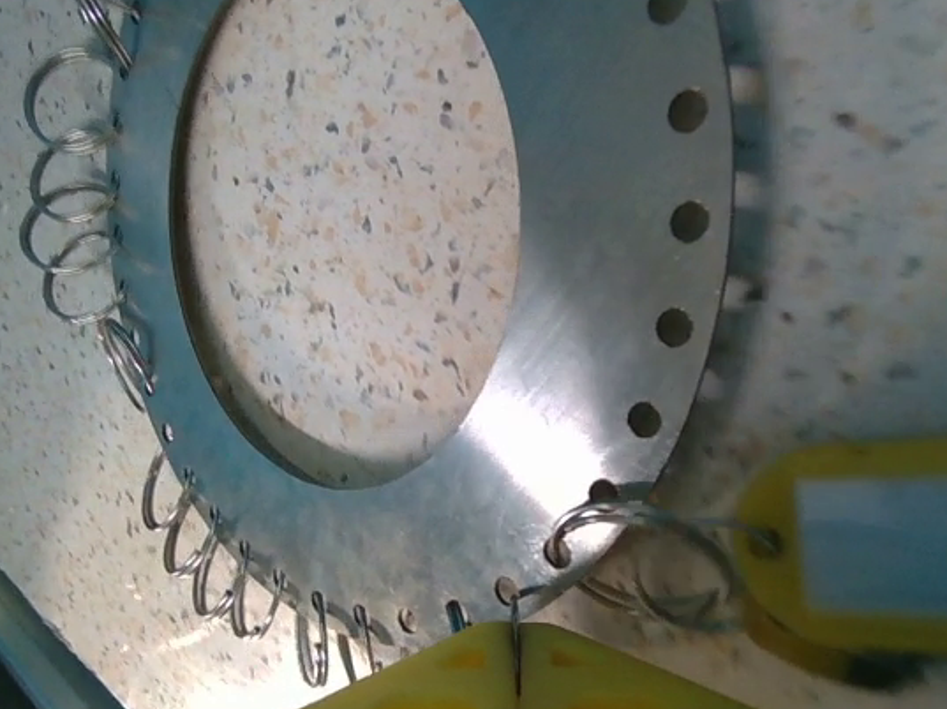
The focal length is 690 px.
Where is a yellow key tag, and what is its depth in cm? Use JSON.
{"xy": [932, 547], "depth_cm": 6.9}
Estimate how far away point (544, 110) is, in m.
0.087
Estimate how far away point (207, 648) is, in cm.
17.2
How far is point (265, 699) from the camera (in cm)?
16.0
